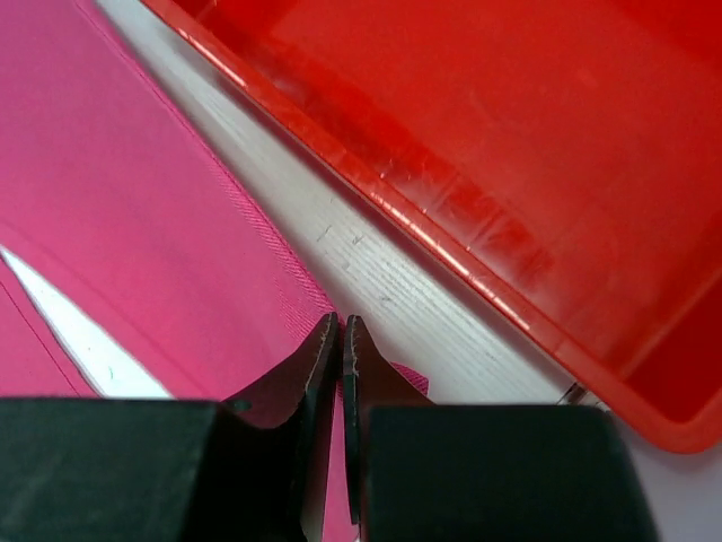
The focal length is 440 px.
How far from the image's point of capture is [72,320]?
0.33 m

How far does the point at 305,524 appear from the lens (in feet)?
0.24

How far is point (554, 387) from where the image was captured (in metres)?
0.28

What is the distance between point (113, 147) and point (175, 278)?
0.391 feet

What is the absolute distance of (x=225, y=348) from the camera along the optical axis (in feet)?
1.01

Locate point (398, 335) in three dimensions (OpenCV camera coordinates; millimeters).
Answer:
(25, 39, 295)

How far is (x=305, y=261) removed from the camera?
31.2cm

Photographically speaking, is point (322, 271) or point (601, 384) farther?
point (322, 271)

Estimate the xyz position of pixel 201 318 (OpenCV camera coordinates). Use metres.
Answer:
(-0.114, 0.029, 0.315)

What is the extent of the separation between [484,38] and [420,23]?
0.05 m

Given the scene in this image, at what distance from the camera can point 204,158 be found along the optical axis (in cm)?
32.8

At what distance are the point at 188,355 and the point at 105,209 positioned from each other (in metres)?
0.13

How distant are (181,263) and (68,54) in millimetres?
207

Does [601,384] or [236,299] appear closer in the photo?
[601,384]

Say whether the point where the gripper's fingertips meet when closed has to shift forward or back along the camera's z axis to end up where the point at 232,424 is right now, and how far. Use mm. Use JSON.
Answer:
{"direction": "back", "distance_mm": 112}

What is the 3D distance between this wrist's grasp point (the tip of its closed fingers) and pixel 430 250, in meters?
0.09

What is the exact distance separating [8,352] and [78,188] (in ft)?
0.45

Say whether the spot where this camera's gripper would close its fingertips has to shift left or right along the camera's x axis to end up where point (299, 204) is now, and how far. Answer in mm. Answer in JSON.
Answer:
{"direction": "left", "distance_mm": 38}

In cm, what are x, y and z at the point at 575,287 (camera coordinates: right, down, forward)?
(13.6, 0.6, 27.9)

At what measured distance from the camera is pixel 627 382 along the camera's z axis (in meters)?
0.26

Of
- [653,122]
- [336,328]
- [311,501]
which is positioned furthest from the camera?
[653,122]

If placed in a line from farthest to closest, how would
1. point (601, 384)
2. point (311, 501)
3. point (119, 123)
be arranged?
1. point (119, 123)
2. point (601, 384)
3. point (311, 501)

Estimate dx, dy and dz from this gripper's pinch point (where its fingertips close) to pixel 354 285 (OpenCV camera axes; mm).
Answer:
(2, -12, 154)

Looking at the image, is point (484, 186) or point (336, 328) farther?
point (484, 186)

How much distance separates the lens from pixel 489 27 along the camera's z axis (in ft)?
1.01

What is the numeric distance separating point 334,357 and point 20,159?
14.87 inches

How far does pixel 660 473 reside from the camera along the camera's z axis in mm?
241
